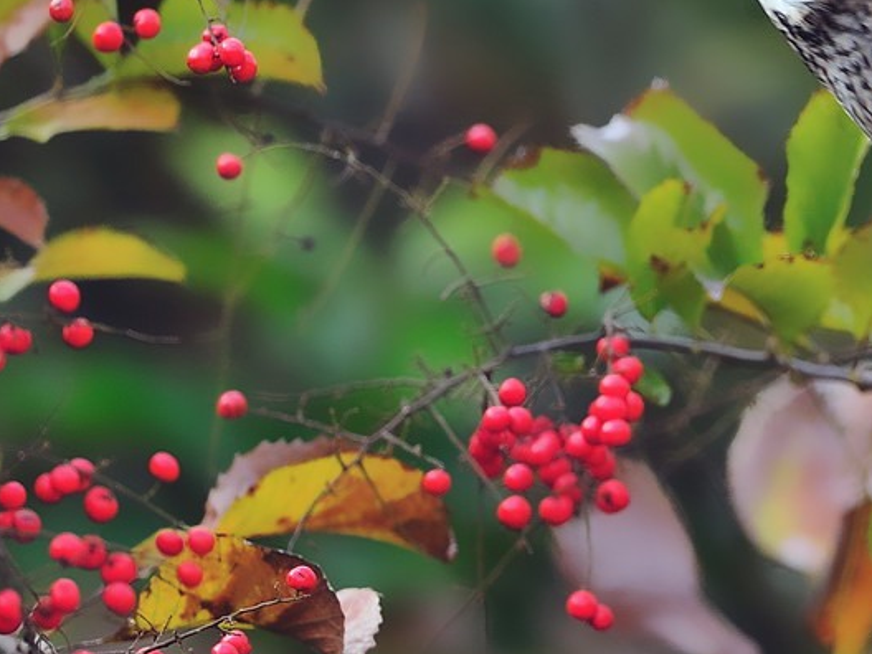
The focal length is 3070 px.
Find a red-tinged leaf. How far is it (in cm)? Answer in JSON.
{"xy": [329, 496], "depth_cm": 97.6}
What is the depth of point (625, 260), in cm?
104.8
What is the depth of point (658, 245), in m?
1.018
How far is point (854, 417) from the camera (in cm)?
115.0
